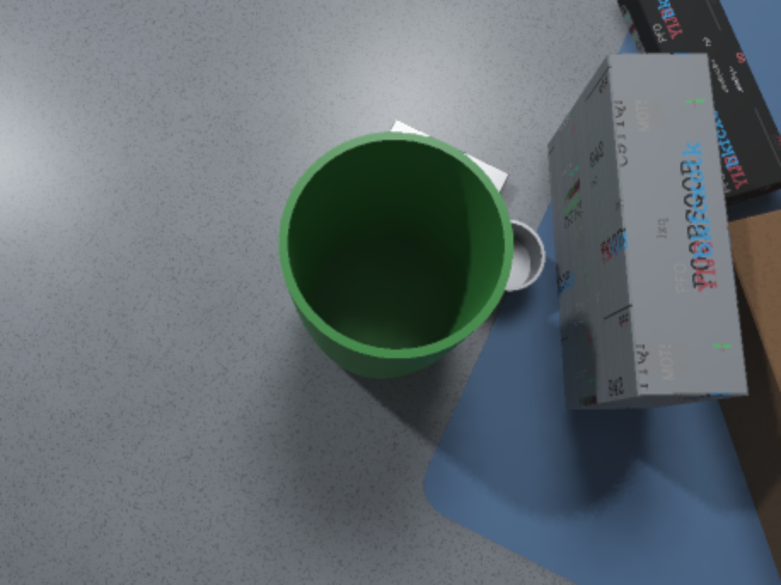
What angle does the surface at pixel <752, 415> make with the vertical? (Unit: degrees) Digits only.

0

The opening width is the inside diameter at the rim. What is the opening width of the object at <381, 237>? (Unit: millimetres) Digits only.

76

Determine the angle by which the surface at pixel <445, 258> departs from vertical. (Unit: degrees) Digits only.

4

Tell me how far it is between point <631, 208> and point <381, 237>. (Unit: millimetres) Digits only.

132

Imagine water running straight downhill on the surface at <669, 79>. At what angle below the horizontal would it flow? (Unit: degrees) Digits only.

0

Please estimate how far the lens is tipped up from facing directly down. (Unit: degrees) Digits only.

12

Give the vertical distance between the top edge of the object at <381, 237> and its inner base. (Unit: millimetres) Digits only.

118

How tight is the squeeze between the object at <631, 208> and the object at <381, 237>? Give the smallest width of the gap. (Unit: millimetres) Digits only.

49

